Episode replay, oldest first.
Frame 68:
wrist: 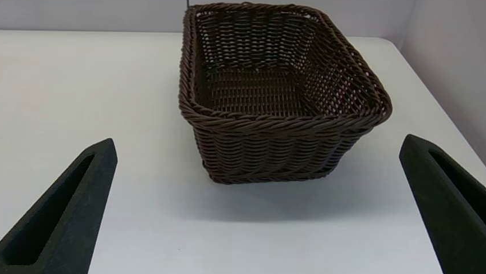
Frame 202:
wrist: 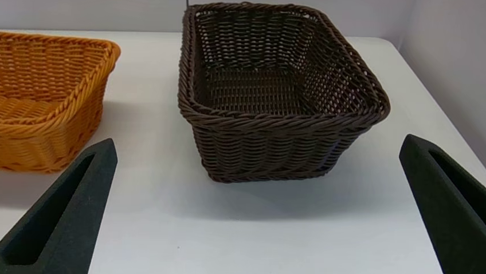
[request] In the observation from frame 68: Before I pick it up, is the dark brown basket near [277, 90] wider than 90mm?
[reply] Yes
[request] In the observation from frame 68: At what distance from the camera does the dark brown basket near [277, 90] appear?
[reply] Approx. 535mm
